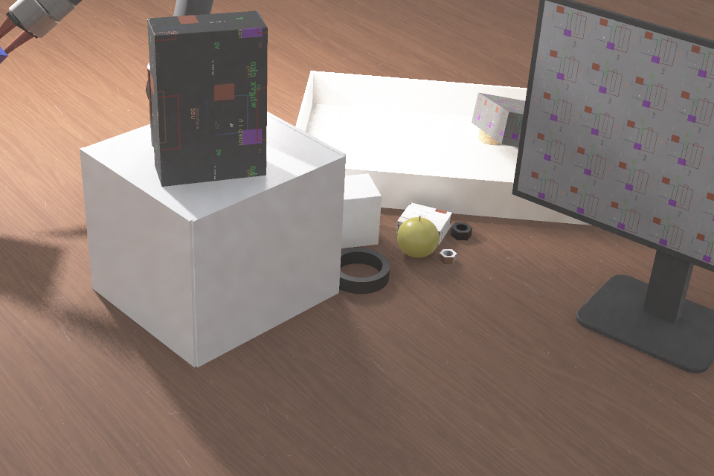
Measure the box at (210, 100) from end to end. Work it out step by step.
Actual size ~ 23.6 cm
Edges: (206, 14), (215, 180)
Size in pixels = sqrt((215 - 206)**2 + (180 - 14)**2) = 166 px
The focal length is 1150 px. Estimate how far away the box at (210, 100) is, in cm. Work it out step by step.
Depth = focal length * actual size / size in pixels = 1150 * 23.6 / 166 = 163.5 cm
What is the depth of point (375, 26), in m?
2.813
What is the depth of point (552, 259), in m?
1.984
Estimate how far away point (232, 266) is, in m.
1.652
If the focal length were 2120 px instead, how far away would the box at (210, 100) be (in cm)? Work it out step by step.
Depth = focal length * actual size / size in pixels = 2120 * 23.6 / 166 = 301.4 cm
